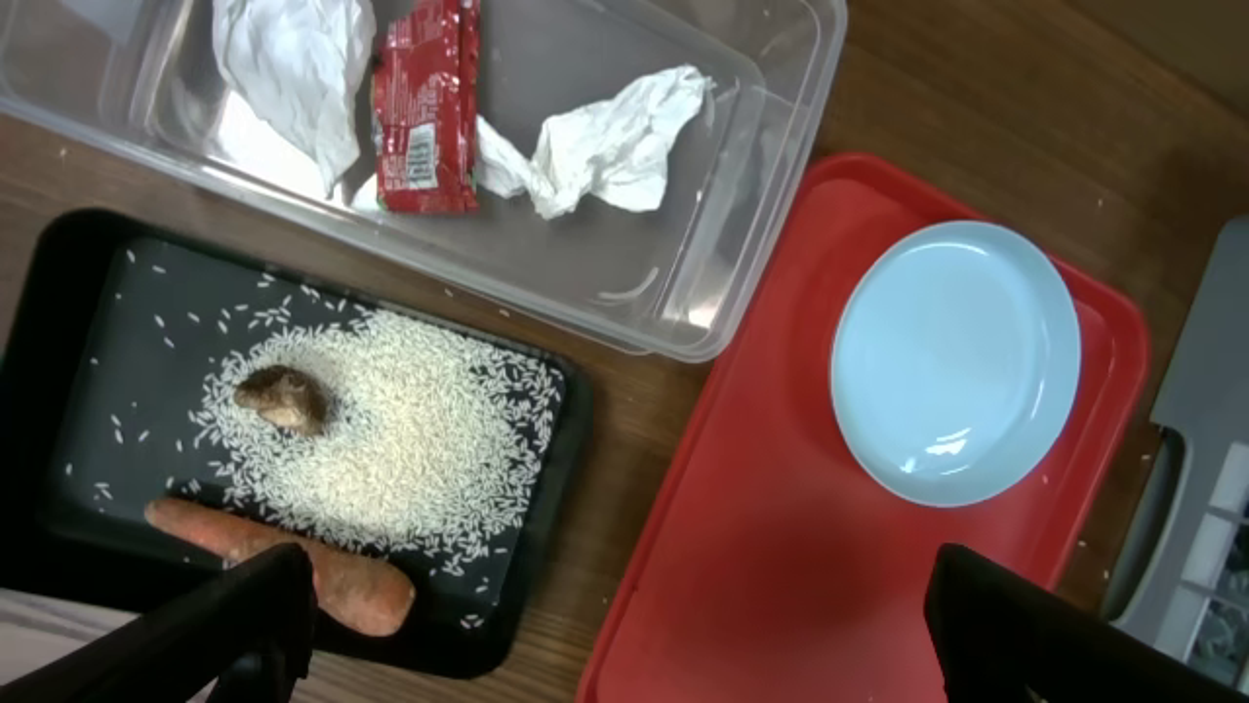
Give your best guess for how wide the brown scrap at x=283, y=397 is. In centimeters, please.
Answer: 3.1 centimeters
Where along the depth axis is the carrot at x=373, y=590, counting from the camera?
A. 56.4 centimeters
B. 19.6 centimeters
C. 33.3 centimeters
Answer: C
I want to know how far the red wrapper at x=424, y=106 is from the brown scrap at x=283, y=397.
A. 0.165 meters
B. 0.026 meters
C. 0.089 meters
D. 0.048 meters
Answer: A
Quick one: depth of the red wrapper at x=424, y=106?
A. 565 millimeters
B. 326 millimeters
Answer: B
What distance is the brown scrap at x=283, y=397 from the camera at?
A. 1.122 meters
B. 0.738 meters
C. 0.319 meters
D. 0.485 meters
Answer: C
